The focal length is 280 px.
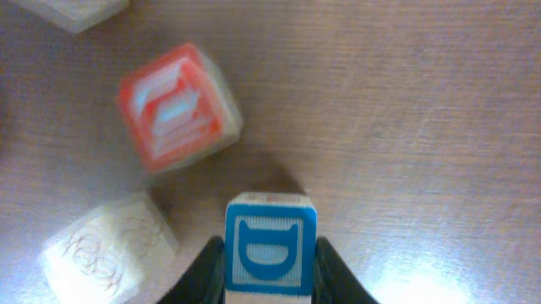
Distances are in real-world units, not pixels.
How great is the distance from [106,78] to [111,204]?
5.9 cm

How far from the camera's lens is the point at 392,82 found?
0.117 meters

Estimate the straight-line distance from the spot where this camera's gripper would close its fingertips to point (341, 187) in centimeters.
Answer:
4.4

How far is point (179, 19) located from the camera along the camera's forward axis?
12.3 centimetres

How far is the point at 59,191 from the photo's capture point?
12.8 cm

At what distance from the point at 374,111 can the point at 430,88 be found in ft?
0.084

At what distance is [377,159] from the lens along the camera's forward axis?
118 millimetres

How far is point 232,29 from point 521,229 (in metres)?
0.149

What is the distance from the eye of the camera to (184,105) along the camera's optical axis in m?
0.090

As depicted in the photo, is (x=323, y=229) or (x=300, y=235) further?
(x=323, y=229)

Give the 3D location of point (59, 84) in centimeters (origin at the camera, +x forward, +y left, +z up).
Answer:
(12.7, 9.8, 3.1)

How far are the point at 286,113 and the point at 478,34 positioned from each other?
87 millimetres

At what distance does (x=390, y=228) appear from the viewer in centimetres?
11.7

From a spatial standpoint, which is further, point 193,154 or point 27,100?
point 27,100

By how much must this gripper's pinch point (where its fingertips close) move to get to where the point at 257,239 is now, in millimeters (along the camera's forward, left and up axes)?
(-10, 3, 8)

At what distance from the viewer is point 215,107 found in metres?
0.090

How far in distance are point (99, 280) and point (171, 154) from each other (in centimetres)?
5.0

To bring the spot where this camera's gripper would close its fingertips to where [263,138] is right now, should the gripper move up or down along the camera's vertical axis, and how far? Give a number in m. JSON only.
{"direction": "up", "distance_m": 0.040}

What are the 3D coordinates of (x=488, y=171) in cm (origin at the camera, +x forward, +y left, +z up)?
(11.4, -9.3, -0.8)

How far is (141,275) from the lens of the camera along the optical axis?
9.7 cm

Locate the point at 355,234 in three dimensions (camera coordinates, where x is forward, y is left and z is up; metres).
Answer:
(0.118, -0.038, -0.036)

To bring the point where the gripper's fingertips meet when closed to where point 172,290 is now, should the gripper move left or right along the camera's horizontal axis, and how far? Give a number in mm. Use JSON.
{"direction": "left", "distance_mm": 20}

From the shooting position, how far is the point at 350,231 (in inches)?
4.67

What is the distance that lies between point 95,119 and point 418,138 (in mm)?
145

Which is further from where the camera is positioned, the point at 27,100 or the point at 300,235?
the point at 27,100
